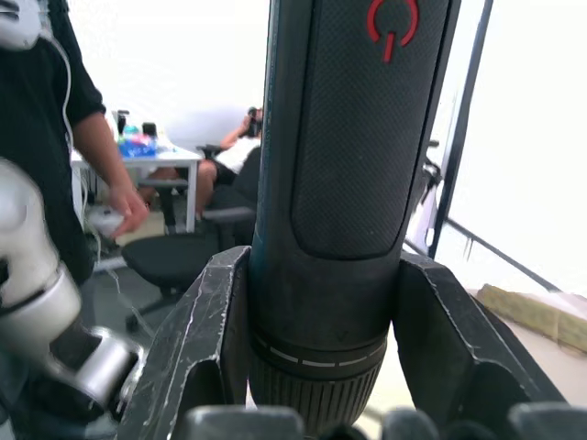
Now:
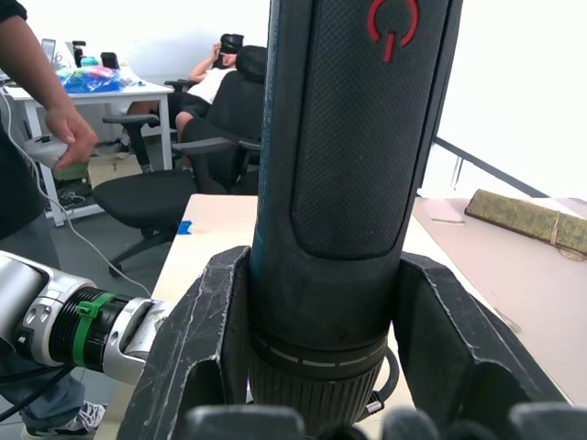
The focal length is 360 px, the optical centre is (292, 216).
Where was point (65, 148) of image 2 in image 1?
[122, 220]
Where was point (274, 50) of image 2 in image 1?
on the gripper
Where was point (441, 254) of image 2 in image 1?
hidden
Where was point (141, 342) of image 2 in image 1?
hidden
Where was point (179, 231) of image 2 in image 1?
hidden
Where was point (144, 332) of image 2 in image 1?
hidden
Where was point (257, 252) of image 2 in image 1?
on the gripper
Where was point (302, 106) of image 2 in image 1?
on the gripper
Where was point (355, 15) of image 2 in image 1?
on the gripper
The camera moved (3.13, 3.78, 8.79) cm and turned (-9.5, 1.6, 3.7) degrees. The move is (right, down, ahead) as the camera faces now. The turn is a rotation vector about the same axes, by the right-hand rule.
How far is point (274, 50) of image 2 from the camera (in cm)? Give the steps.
Match in image 1: it moves with the camera, so can't triangulate
Depth by eye ≈ 6.5 cm
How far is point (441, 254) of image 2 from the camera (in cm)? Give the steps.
Match in image 1: hidden, so can't triangulate
Depth by eye ≈ 53.9 cm
